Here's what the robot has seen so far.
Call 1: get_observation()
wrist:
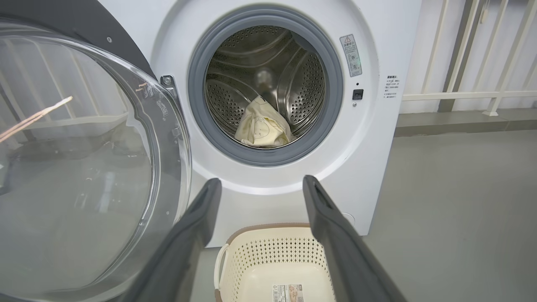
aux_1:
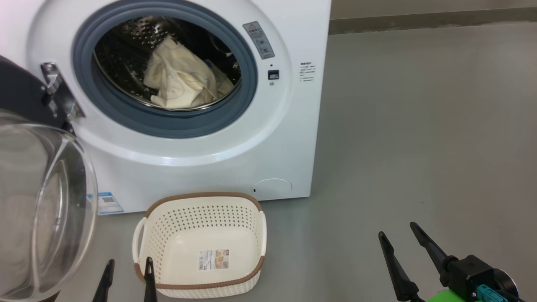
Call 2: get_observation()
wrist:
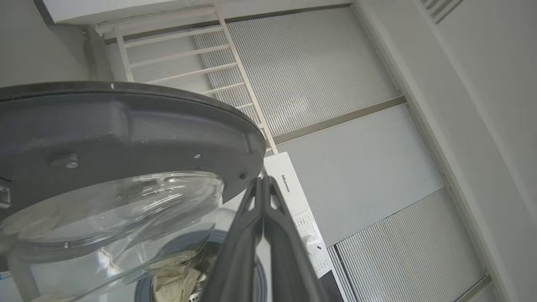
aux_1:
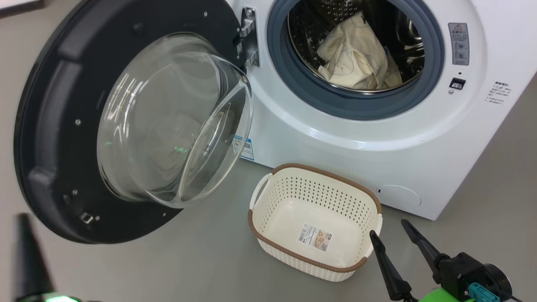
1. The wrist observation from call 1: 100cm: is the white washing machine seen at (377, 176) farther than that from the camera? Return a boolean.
False
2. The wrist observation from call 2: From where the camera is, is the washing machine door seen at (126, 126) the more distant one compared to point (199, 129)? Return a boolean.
False
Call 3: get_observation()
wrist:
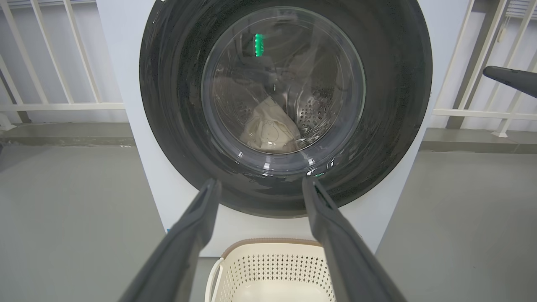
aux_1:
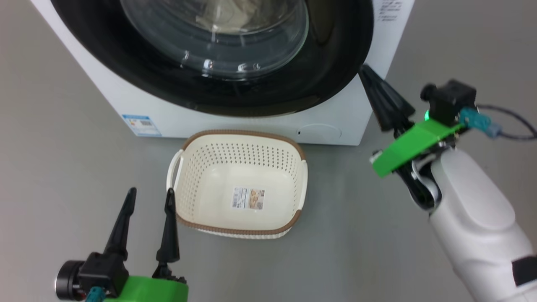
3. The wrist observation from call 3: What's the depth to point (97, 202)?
75.7cm
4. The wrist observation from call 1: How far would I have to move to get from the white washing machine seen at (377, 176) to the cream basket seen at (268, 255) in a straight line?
35.0cm
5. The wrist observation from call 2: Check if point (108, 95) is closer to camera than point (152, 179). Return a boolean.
True
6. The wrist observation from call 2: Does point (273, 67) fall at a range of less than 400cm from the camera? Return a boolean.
True
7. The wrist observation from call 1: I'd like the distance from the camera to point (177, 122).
28.0cm
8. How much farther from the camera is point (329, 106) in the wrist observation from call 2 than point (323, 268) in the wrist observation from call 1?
100.8cm
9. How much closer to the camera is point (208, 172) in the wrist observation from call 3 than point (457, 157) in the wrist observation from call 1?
62.2cm
